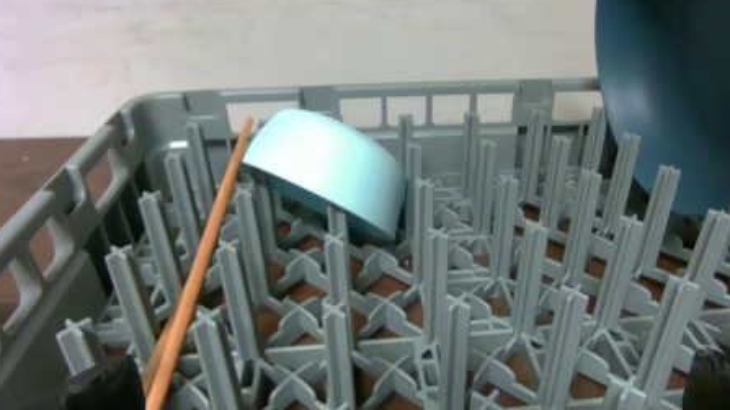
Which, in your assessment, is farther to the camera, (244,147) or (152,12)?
(152,12)

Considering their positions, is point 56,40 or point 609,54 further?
point 56,40

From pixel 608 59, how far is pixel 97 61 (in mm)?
511

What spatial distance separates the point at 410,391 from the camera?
0.28 meters

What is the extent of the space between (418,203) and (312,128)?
98 mm

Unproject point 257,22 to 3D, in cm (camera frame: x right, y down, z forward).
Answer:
(-11.1, -19.1, 56.6)

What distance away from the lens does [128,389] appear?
8.9cm

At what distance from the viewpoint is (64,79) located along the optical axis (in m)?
0.60

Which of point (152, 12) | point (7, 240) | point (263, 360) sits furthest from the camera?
point (152, 12)

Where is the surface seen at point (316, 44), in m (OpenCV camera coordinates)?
(-0.051, -0.172, 0.576)

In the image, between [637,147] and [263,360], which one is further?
[637,147]

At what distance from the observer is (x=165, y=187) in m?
0.47

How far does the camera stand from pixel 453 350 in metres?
0.24

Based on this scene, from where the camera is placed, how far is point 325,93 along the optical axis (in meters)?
0.45

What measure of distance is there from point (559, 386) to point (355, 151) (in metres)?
0.17

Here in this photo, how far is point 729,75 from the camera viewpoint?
1.065 feet

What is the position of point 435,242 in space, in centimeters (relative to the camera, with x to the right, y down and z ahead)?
(3.7, 2.0, 27.6)

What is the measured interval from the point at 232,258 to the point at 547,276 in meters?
0.22

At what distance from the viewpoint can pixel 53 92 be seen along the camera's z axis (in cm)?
60.7

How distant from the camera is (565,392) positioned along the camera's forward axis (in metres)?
0.25

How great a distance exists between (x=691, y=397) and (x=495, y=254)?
26.7cm

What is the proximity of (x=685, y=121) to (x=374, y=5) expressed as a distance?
0.33 metres

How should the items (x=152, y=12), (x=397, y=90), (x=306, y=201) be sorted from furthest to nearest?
(x=152, y=12)
(x=397, y=90)
(x=306, y=201)
